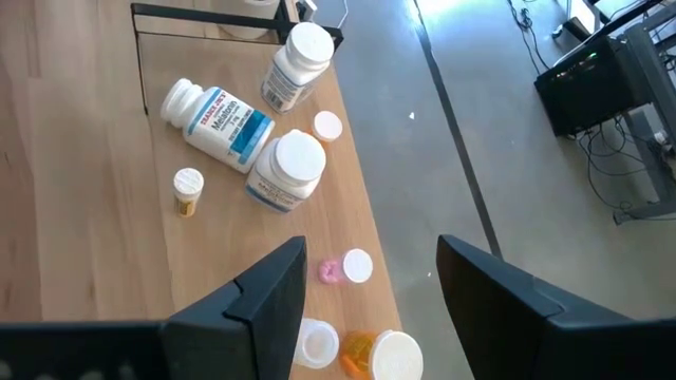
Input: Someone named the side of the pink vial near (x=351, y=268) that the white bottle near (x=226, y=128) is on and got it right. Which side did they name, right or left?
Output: left
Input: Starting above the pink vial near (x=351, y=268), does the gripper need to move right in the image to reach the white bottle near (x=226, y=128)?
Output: no
